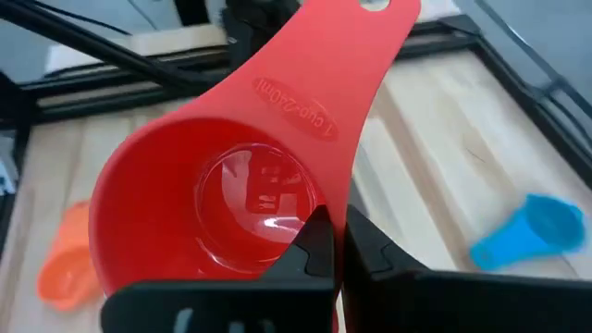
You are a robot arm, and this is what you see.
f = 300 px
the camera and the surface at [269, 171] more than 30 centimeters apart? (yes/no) No
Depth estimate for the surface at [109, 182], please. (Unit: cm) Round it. I'd say 10 centimeters.
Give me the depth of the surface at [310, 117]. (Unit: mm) The camera is 90 millimeters from the surface at [310, 117].
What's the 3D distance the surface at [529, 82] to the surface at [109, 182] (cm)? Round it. Just about 59 centimeters.
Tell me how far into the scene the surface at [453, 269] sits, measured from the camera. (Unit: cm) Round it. I'd say 34 centimeters.
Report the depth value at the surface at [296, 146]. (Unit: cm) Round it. 9 centimeters from the camera.
